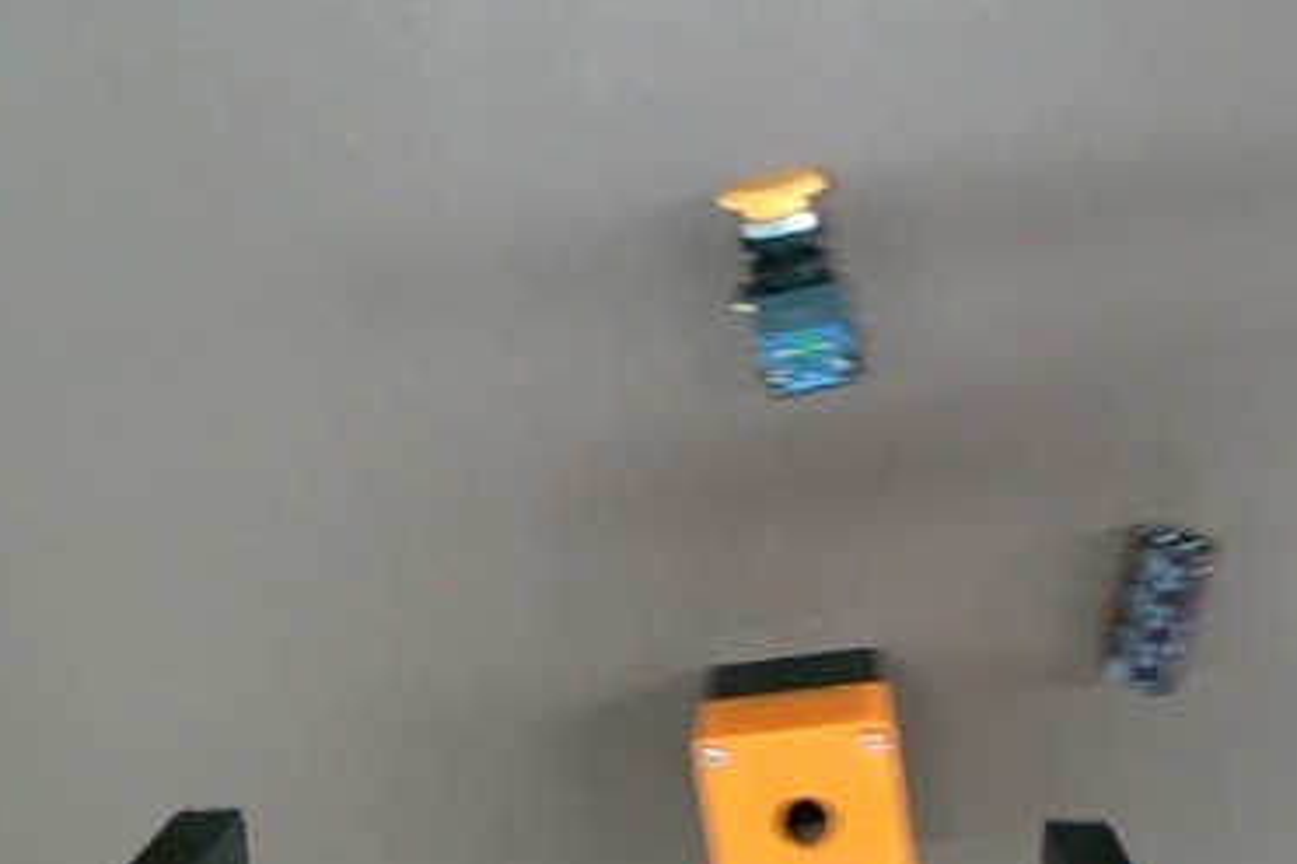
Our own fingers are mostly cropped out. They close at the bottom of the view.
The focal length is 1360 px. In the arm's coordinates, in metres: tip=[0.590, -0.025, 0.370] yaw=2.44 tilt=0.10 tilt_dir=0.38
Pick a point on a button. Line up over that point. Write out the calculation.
Button: at (795, 288)
Spot straight below the gripper: (753, 331)
Error right in the image ≈ 0.016 m
Error up in the image ≈ 0.015 m
Image right, in the arm's axes = (cos(yaw), sin(yaw)) = (cos(2.44), sin(2.44)) = (-0.764, 0.645)
Image up, in the arm's axes = (-sin(yaw), cos(yaw)) = (-0.645, -0.764)
Move = error right * image right + error up * image up = 0.016 * (-0.764, 0.645) + 0.015 * (-0.645, -0.764) = (-0.022, -0.001) m
Target = tip + move = (0.590, -0.025) + (-0.022, -0.001) = (0.568, -0.026) m
Distance to move = sqrt((-0.022)^2 + (-0.001)^2) = 0.022 m
Lined up before the move (within 0.02 m)? 0.022 >= 0.02, so no
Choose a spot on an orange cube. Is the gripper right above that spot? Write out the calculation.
Orange cube: at (809, 799)
Spot straight below the gripper: (753, 331)
Error right in the image ≈ 0.020 m
Error up in the image ≈ -0.180 m
Image right, in the arm's axes = (cos(yaw), sin(yaw)) = (cos(2.44), sin(2.44)) = (-0.764, 0.645)
Image up, in the arm's axes = (-sin(yaw), cos(yaw)) = (-0.645, -0.764)
Move = error right * image right + error up * image up = 0.020 * (-0.764, 0.645) + (-0.180) * (-0.645, -0.764) = (0.101, 0.150) m
Target = tip + move = (0.590, -0.025) + (0.101, 0.150) = (0.691, 0.125) m
Distance to move = sqrt(0.101^2 + 0.150^2) = 0.181 m
Lined up (within 0.02 m)? 0.181 >= 0.02, so no
